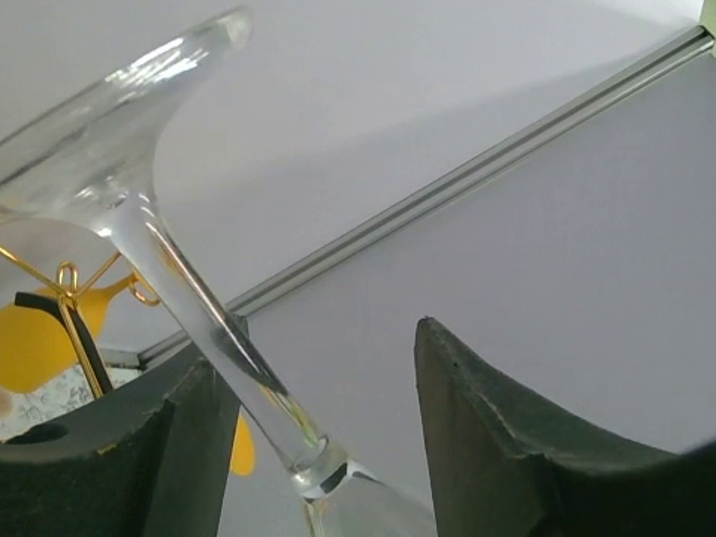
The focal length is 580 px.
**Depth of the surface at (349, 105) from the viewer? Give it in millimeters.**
593

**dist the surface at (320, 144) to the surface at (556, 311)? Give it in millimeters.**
389

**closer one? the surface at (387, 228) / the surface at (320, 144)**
surface at (320, 144)

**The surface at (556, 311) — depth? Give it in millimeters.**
780

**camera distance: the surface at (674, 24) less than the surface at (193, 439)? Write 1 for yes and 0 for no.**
0

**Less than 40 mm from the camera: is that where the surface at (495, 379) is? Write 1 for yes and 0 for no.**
0

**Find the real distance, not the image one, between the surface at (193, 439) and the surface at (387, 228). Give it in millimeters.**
783

